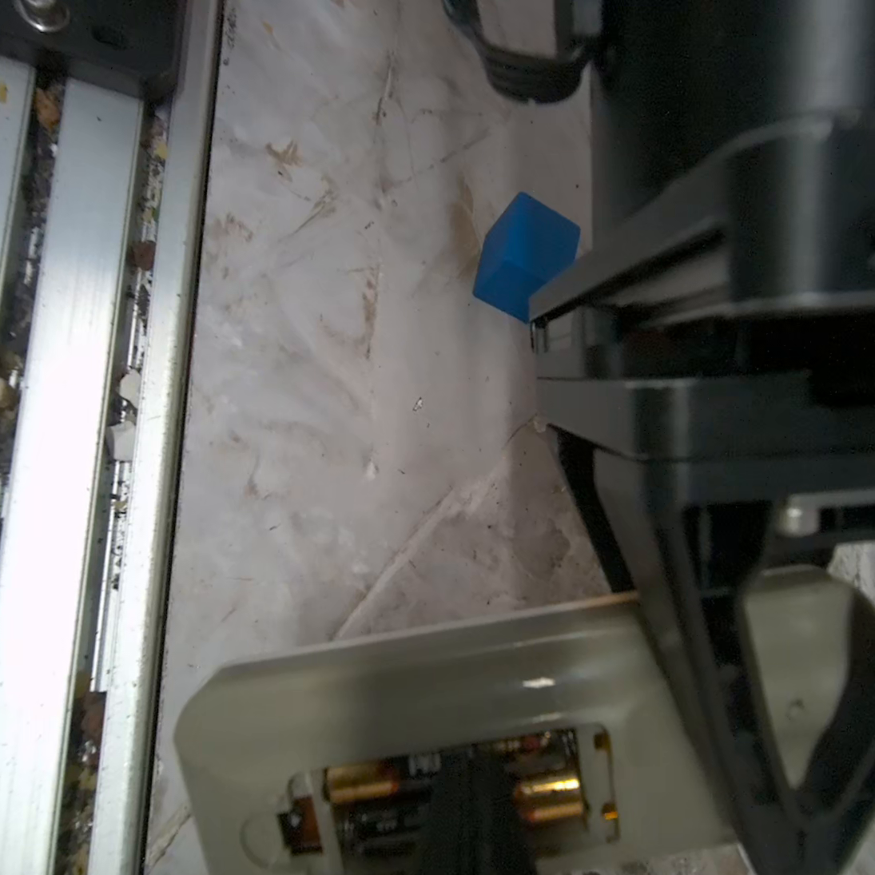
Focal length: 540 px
Comparing closeness to the camera, which of these claims is a mistake: the blue cube at (526, 258) is nearer or the remote control is nearer?
The blue cube is nearer
If the two objects were slid sideways until they lined up along the camera's line of sight, which would be blocked from view, the remote control or the blue cube at (526, 258)?
The blue cube
